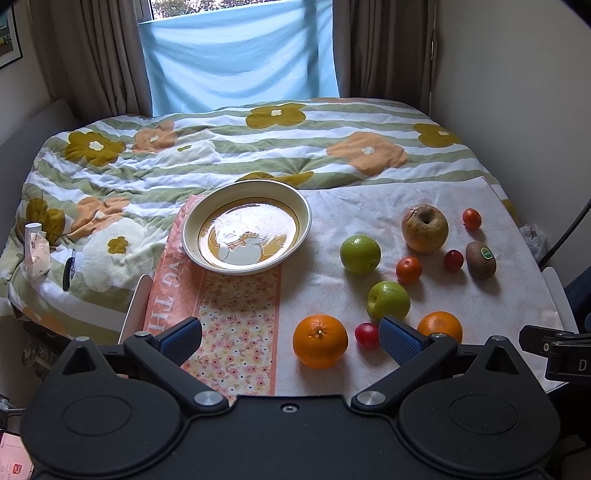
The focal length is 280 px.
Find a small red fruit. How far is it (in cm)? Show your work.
Location: (367, 335)
Edge pixels: (365, 322), (368, 350)
Span in pixels = √((368 - 365)² + (350 - 322)²) = 28 px
Actual span ≈ 3.2 cm
Depth = focal length · actual span / span in pixels = 280 · 3.2 / 28 = 32.0 cm
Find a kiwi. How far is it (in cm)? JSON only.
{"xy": [480, 259], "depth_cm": 33.6}
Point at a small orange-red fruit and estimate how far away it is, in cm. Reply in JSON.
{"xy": [408, 269], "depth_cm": 34.3}
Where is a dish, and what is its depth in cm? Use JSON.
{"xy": [246, 227], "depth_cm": 43.7}
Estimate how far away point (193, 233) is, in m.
0.42
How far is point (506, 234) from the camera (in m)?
0.39
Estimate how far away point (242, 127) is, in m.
1.07
